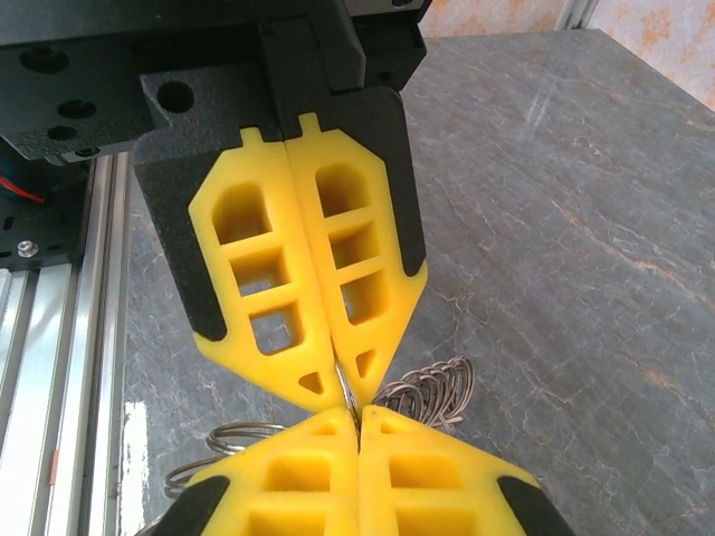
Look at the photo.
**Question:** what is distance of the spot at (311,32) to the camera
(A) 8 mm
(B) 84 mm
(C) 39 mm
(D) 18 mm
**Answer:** (B)

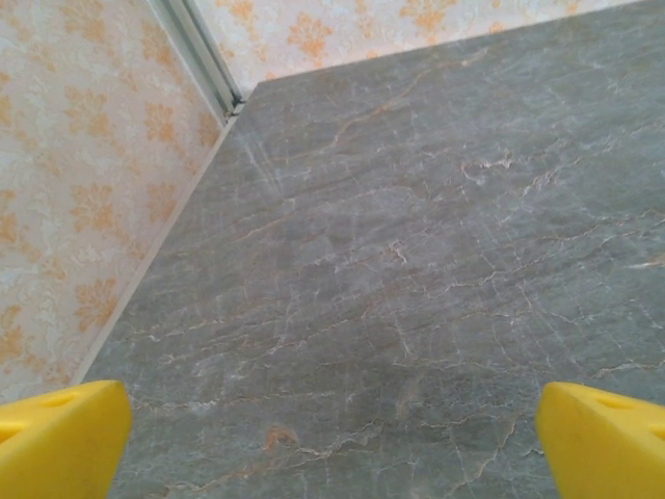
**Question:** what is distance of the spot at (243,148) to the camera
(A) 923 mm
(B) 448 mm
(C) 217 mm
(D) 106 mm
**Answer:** (B)

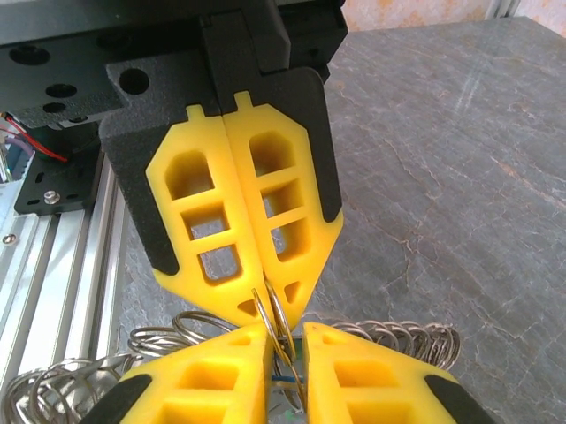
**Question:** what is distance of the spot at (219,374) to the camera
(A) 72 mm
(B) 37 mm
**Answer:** (A)

